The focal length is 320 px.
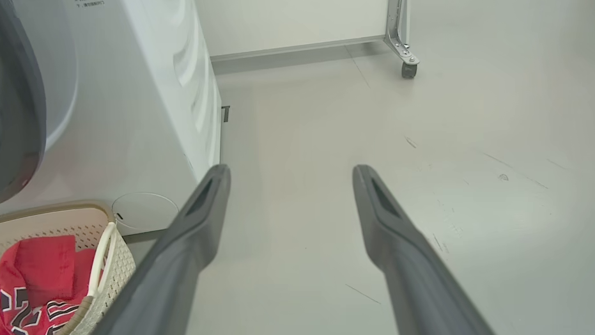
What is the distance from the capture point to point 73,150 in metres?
0.415

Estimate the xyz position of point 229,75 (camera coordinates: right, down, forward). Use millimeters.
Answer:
(-244, -330, 1106)

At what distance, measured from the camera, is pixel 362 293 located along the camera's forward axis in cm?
50.2

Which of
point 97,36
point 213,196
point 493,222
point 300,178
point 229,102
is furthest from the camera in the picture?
point 229,102

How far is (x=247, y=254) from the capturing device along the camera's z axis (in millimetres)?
564

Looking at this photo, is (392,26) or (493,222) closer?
(493,222)

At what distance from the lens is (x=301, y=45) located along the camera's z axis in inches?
40.33

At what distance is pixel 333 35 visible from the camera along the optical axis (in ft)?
3.340

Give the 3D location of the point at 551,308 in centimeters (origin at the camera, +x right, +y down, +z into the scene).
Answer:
(37.4, 20.7, 46.4)

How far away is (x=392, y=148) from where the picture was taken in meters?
0.752

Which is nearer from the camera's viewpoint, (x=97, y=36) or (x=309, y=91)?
(x=97, y=36)

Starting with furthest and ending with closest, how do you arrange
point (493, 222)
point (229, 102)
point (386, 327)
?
point (229, 102), point (493, 222), point (386, 327)

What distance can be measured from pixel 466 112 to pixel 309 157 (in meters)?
0.433

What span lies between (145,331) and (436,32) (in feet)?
4.590

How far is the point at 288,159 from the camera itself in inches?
29.59

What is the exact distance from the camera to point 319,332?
0.461m

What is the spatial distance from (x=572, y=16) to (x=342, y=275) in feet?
4.753

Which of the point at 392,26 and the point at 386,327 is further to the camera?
the point at 392,26

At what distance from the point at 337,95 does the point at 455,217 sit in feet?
1.631

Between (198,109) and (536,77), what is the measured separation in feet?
3.153

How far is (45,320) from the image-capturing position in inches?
14.95

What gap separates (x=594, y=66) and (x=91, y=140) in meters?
1.320

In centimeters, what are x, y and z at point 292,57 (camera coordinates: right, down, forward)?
(-2.2, -40.6, 116.2)
